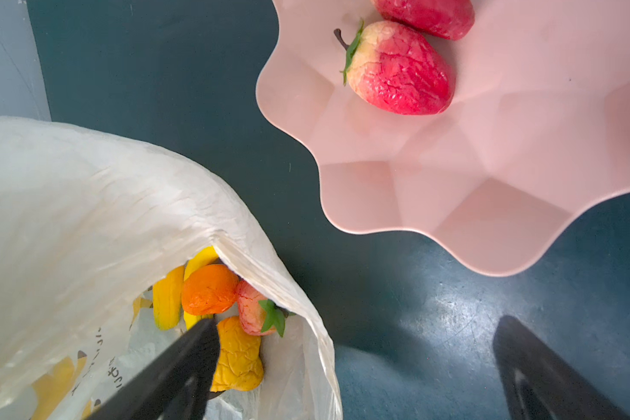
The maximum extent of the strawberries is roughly 6.8 cm.
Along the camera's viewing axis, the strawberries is 17.6 cm out.
